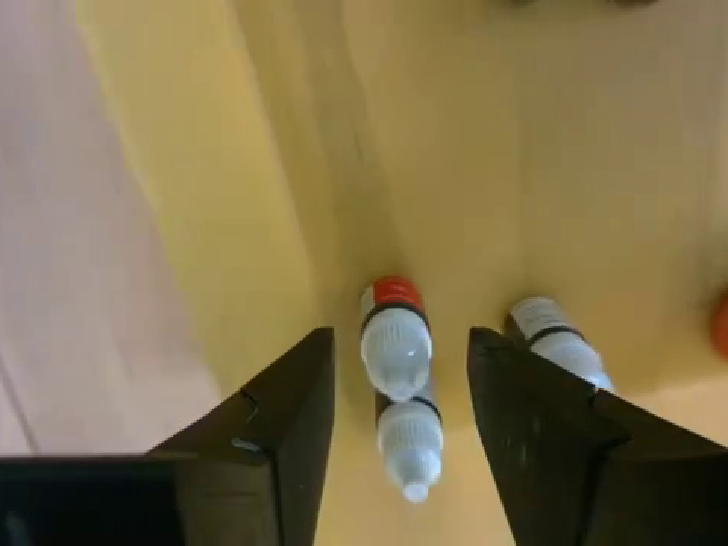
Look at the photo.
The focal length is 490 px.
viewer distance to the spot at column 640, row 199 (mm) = 142
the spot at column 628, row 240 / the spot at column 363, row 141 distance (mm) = 84
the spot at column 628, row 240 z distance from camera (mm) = 146
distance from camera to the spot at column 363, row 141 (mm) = 138
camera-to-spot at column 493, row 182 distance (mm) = 141
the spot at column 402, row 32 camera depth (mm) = 129
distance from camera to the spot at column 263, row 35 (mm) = 129
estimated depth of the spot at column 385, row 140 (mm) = 138
